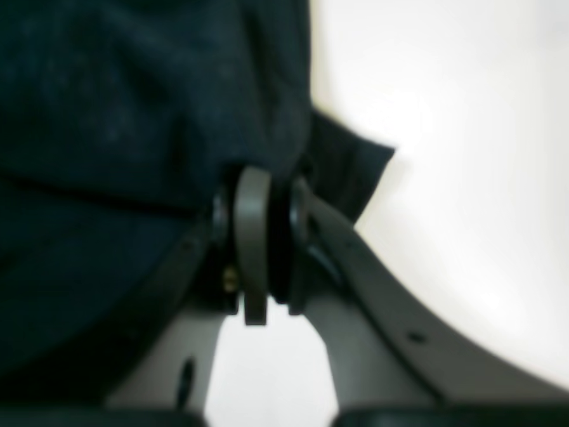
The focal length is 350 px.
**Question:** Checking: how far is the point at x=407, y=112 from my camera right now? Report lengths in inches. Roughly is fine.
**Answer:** 6 in

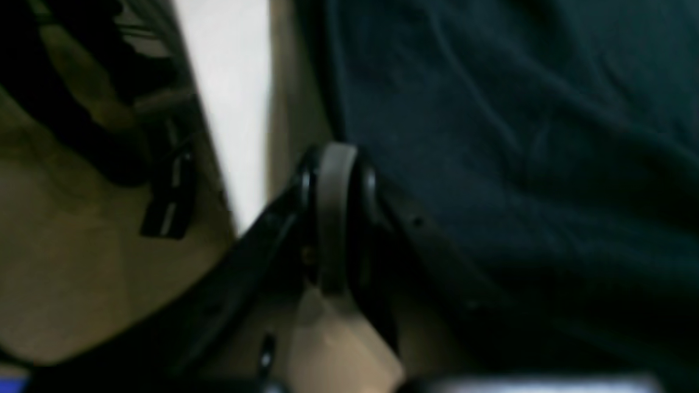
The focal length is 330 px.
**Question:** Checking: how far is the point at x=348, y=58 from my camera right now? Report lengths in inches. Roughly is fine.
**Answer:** 7 in

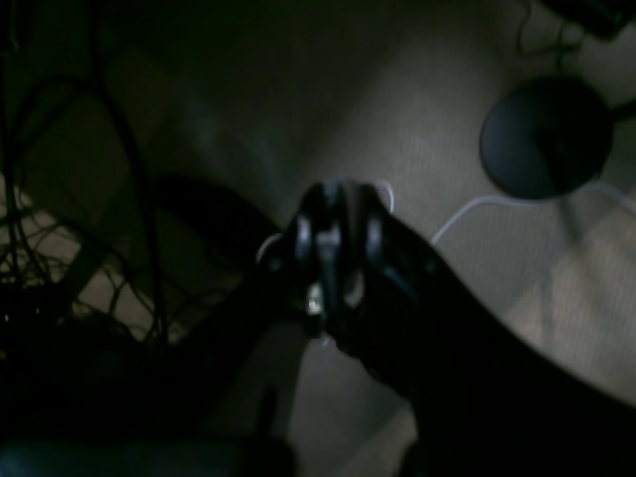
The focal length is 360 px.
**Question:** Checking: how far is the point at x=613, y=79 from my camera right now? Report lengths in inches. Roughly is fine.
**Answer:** 12 in

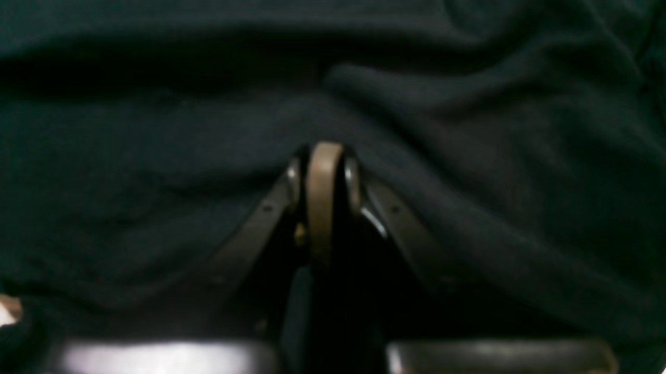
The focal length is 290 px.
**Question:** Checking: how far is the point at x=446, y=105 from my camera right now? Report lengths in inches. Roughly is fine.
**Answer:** 5 in

